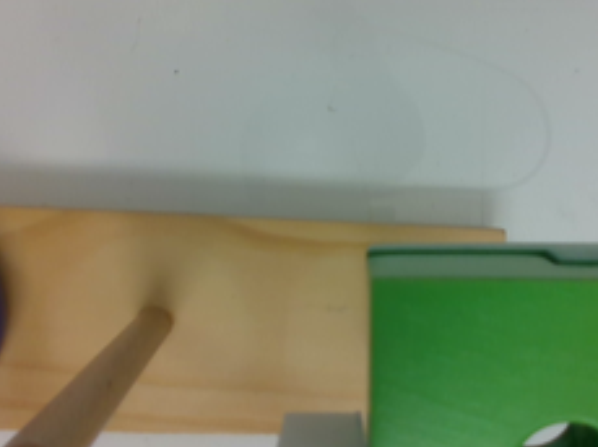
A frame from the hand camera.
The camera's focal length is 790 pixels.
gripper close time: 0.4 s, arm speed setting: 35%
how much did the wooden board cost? can't tell from the photo
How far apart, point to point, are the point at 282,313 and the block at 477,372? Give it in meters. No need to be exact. 0.21 metres.
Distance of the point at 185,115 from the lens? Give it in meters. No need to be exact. 0.33 metres.
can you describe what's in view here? a light wooden board lies on a white surface, with a round wooden peg sticking up from it on the left. a bright green flat-faced object with a pale edge covers the lower right, and there's a bit of something dark at the left edge. a small grey piece pokes in at the bottom.
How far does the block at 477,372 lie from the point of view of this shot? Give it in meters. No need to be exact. 0.11 metres.
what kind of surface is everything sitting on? a plain white surface
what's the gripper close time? the gripper close time is 0.4 s.
